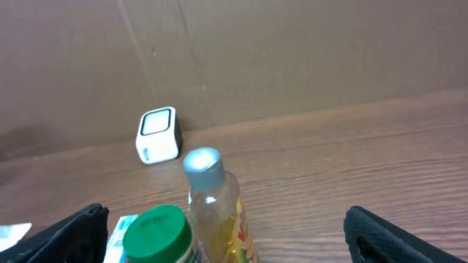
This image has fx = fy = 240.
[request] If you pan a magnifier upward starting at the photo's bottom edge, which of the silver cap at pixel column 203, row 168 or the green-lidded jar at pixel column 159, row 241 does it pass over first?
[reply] The green-lidded jar
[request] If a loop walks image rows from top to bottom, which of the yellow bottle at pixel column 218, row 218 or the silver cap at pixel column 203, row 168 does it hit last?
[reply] The yellow bottle
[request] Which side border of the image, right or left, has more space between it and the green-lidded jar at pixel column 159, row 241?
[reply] Right
